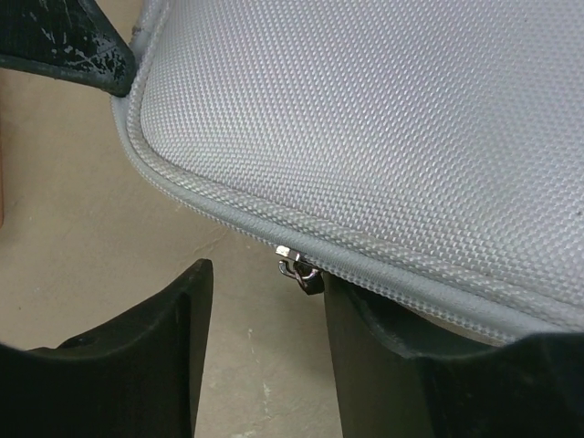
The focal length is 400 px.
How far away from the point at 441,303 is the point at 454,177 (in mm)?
27

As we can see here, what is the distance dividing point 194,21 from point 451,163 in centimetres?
8.8

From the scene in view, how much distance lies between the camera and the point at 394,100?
9.7cm

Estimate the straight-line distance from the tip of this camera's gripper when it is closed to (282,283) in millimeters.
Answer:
46

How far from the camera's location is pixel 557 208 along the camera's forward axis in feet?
0.268

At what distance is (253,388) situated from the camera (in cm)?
18.8

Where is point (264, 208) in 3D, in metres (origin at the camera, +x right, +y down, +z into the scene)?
(-0.007, -0.003, 0.101)

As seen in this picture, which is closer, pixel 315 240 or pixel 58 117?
pixel 315 240

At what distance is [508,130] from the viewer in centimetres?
8.8

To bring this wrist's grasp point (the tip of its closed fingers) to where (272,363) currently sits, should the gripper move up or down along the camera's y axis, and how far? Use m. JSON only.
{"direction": "down", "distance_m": 0.051}

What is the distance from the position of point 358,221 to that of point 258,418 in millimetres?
135

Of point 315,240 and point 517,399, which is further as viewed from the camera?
point 315,240

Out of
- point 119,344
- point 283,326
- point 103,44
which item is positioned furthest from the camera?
point 283,326

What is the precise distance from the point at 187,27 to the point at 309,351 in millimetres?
142

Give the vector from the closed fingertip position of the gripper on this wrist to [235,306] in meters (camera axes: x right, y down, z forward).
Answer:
(-0.019, 0.026, 0.048)

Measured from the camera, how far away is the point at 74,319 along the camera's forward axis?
220mm

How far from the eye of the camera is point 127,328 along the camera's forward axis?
8.1 centimetres

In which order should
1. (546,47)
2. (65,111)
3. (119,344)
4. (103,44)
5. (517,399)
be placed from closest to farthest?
(517,399) → (119,344) → (546,47) → (103,44) → (65,111)

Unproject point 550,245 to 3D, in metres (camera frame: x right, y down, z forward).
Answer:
(0.051, 0.005, 0.081)

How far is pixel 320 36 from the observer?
10.7 cm

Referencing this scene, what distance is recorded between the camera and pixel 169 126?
116 millimetres

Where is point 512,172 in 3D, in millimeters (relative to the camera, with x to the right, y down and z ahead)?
(46, -10, 85)

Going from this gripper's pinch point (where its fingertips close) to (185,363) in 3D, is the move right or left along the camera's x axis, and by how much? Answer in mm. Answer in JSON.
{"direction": "left", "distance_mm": 18}

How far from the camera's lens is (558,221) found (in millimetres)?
81

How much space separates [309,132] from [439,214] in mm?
37

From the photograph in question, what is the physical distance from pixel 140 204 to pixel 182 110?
0.400ft

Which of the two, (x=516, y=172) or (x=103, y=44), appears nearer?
(x=516, y=172)
